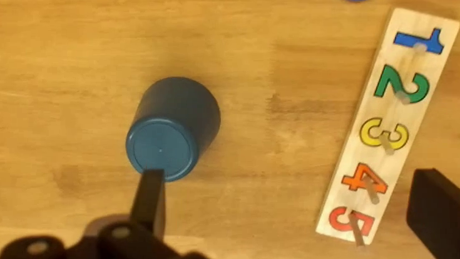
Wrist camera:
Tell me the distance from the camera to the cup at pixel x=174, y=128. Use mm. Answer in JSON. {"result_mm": 340}
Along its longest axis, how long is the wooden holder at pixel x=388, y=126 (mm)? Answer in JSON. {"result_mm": 217}
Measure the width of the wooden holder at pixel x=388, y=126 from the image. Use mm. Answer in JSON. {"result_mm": 57}
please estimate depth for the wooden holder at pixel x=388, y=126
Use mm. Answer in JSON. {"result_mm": 401}
